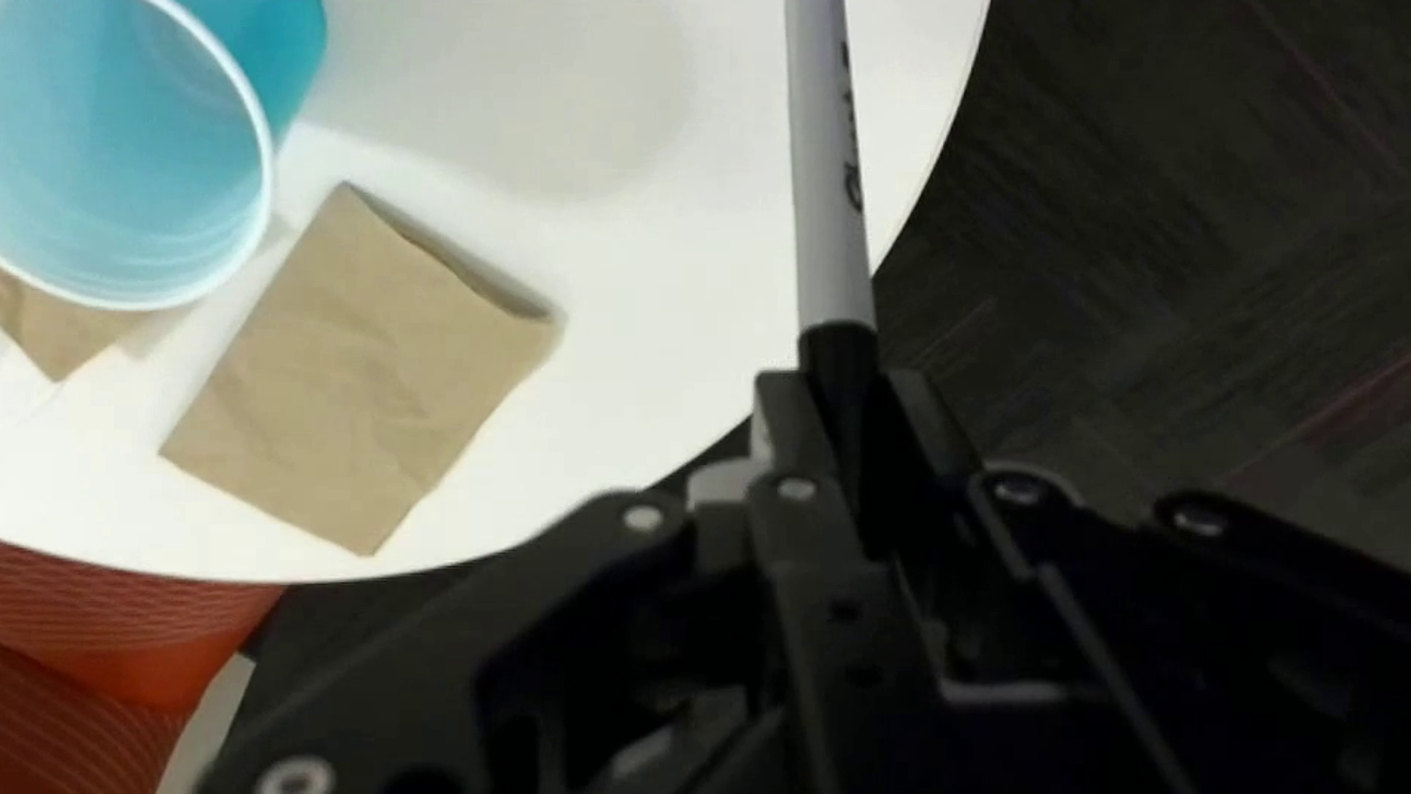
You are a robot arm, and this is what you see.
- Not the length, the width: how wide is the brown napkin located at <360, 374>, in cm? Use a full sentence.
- The width across the brown napkin located at <360, 374> works out to 10.7 cm.
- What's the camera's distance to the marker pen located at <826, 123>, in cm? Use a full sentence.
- The camera is separated from the marker pen located at <826, 123> by 18.4 cm.
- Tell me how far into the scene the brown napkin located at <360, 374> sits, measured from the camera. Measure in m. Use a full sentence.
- The camera is separated from the brown napkin located at <360, 374> by 0.456 m.
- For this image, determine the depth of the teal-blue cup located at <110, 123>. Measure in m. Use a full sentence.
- The teal-blue cup located at <110, 123> has a depth from the camera of 0.342 m.
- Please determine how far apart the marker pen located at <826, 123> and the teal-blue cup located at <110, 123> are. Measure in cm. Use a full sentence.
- Going straight from the marker pen located at <826, 123> to the teal-blue cup located at <110, 123> covers 25.6 cm.
